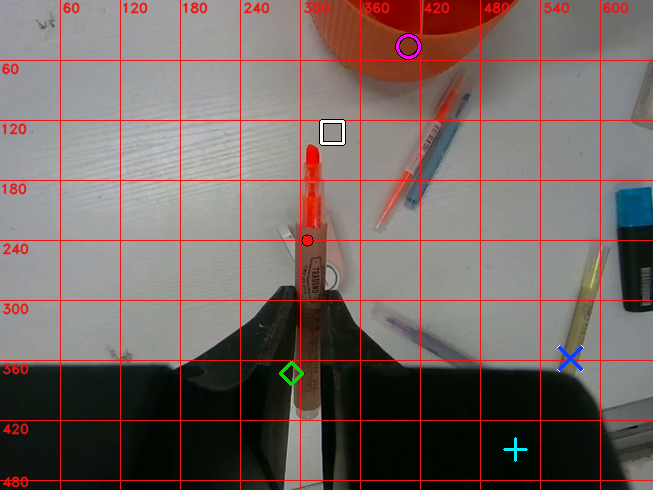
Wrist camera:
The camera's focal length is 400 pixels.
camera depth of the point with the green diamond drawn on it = 5.0 inches
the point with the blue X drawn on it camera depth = 13.2 inches
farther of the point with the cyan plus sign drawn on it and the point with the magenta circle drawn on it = the point with the magenta circle drawn on it
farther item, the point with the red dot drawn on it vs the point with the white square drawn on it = the point with the white square drawn on it
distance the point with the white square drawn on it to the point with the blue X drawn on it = 10.9 inches
